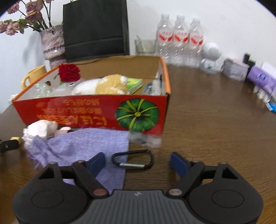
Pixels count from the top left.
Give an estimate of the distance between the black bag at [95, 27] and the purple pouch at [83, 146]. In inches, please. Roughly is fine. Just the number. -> 16
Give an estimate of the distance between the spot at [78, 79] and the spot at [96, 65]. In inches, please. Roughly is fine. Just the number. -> 5
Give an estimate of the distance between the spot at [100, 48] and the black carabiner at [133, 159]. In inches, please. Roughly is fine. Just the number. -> 16
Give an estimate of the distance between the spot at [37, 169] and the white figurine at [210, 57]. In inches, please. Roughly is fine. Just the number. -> 24
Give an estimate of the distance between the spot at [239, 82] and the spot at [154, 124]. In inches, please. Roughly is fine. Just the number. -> 19
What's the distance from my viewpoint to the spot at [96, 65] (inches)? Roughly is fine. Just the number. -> 13
